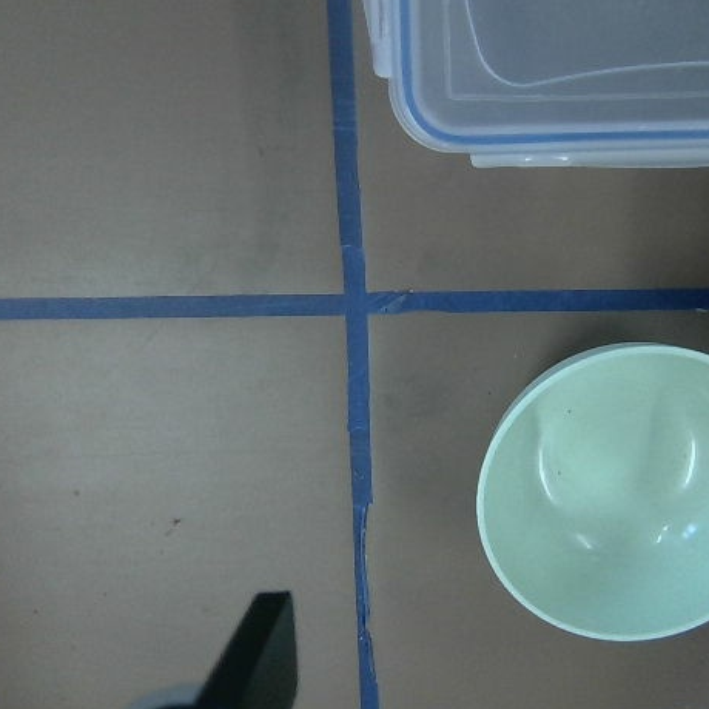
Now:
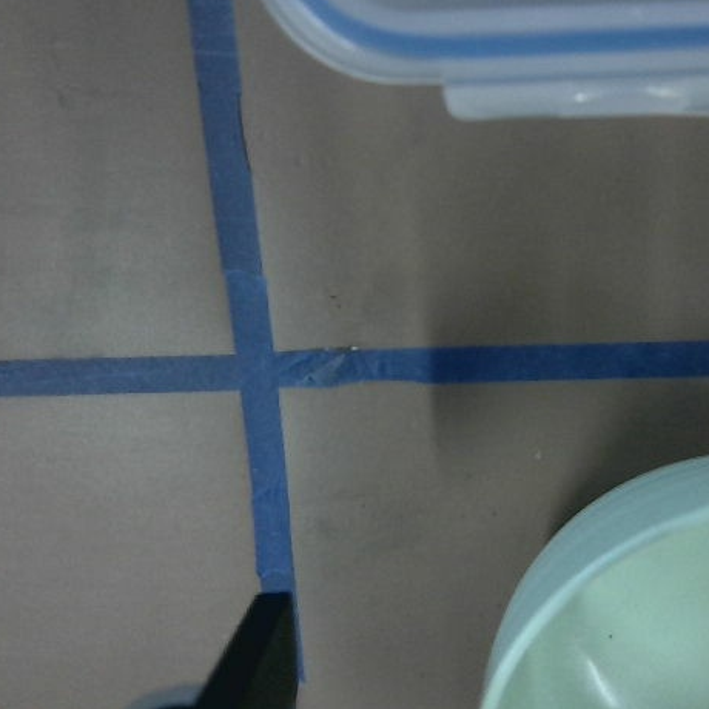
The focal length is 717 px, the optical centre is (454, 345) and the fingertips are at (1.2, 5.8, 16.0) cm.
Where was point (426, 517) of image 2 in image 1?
[449, 395]
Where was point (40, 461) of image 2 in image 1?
[229, 356]
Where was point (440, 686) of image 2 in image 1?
[455, 506]
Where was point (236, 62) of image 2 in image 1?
[355, 133]
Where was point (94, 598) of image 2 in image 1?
[250, 443]
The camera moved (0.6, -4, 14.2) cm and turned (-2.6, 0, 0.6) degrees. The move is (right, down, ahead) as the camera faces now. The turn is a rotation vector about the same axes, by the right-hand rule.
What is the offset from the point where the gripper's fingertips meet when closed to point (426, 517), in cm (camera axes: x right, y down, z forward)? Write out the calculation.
Same point in image 1: (449, 395)
Lens distortion: small
Corrected for the turn = (449, 395) rotated by (2.6, 0, -0.6) degrees = (449, 362)
Disparity in y = 362 - 517 = -155 px
Pixels from centre = 362 - 345 = 17 px
Depth = (focal length * move down - pixels from centre * move ahead) / disparity = (717 * (-4) - 17 * 14.2) / (-155) = (-2868 - 241.4) / (-155) = -3109.4 / (-155) = 20.1 cm
Right of the camera = (x - centre x) * depth / focal length = (426 - 454) * 20.1 / 717 = -0.8 cm
Down from the camera = (y - centre y) * depth / focal length = (517 - 345) * 20.1 / 717 = 4.8 cm
From the fingertips = (right, down, depth) - fingertips = (-0.8, 4.8, 20.1) - (1.2, 5.8, 16.0) = (-2.0, -1.0, 4.1) cm
Is that point where the fingertips would close? no
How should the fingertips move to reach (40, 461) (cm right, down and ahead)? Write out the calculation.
Same point in image 1: (229, 356)
Lens distortion: small
Corrected for the turn = (229, 356) rotated by (2.6, 0, -0.6) degrees = (229, 326)
Disparity in x = 229 - 40 = 189 px
Pixels from centre = 229 - 454 = -225 px
Depth = (focal length * move right - pixels from centre * move ahead) / disparity = (717 * 0.6 - (-225) * 14.2) / 189 = (430.2 - (-3195)) / 189 = 3625.2 / 189 = 19.2 cm
Right of the camera = (x - centre x) * depth / focal length = (40 - 454) * 19.2 / 717 = -11.1 cm
Down from the camera = (y - centre y) * depth / focal length = (461 - 345) * 19.2 / 717 = 3.1 cm
From the fingertips = (right, down, depth) - fingertips = (-11.1, 3.1, 19.2) - (1.2, 5.8, 16.0) = (-12.3, -2.7, 3.2) cm
Is that point where the fingertips would close? no
